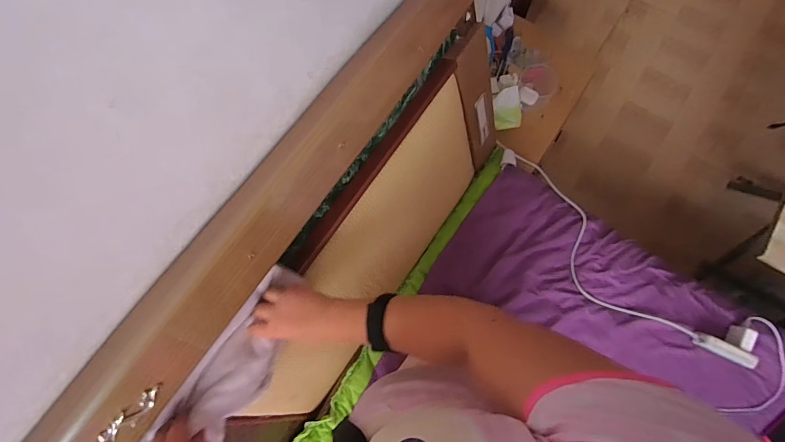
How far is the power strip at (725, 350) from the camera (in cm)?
84.2
